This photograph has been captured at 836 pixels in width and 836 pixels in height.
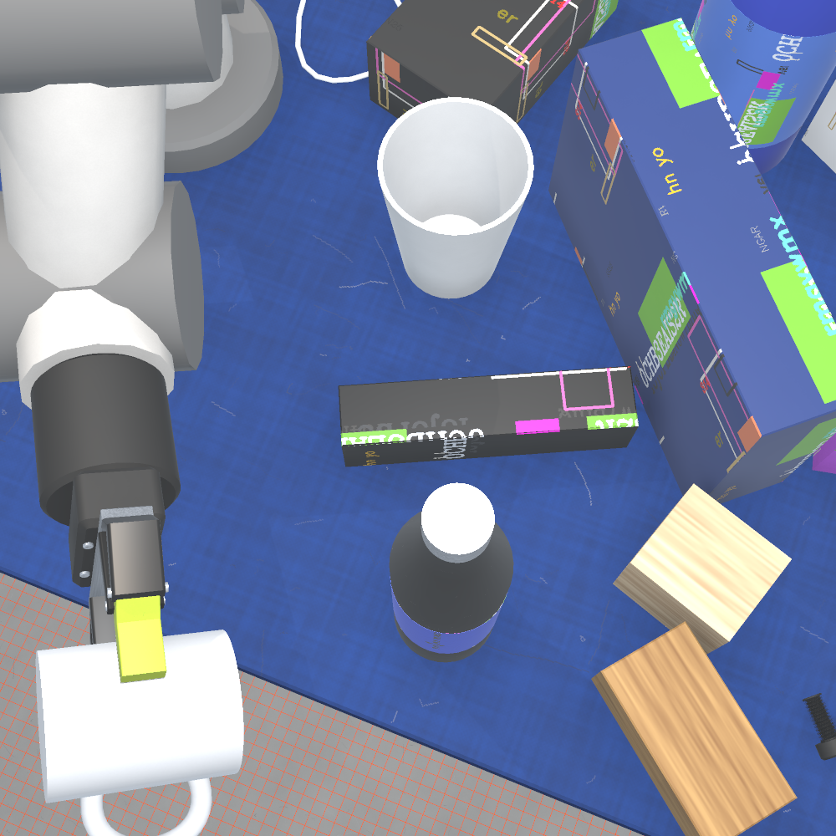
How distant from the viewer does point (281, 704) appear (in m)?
1.369

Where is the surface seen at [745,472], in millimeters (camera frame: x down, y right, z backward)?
(30, 179, -659)

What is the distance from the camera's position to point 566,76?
32.56 inches

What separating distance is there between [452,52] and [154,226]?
0.781 ft

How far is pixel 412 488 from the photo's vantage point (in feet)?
2.409

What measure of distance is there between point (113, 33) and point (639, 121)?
0.277 metres

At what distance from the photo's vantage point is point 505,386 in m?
0.708

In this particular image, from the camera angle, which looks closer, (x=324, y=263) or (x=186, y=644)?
(x=186, y=644)

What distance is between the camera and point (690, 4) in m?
0.846

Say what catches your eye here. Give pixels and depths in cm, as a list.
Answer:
- mug [139,725]: 52.9 cm
- cup [454,190]: 76.5 cm

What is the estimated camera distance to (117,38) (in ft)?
1.677

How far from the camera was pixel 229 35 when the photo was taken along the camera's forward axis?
0.778 meters

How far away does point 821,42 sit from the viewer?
2.170 feet

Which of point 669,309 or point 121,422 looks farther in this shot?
point 669,309

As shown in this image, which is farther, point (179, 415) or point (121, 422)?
point (179, 415)

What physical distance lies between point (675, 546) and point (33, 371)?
1.166 ft

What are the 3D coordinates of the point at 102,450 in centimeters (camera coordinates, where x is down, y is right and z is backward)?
(1.6, -15.5, -59.3)

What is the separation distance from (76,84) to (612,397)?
1.126 ft
